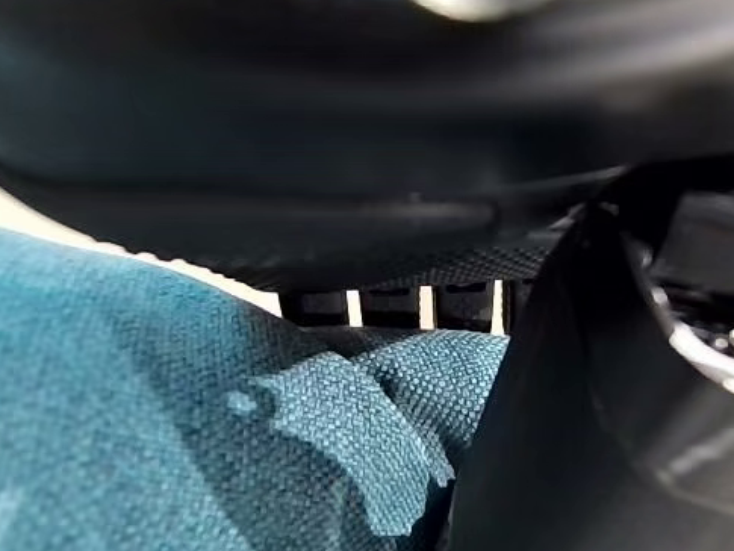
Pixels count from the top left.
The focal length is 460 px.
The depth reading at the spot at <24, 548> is 7.3 centimetres.
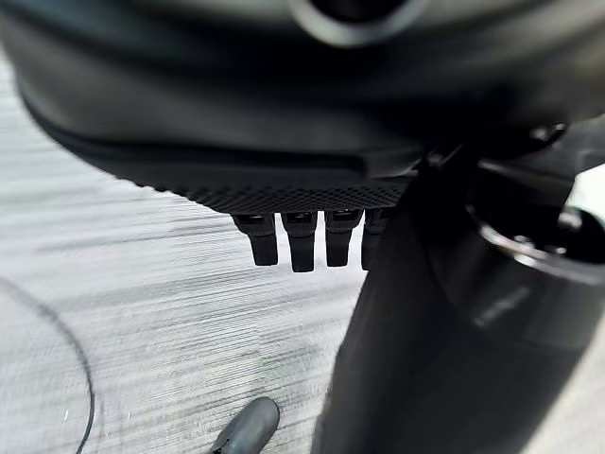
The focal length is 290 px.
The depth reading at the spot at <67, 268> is 59.1 centimetres.
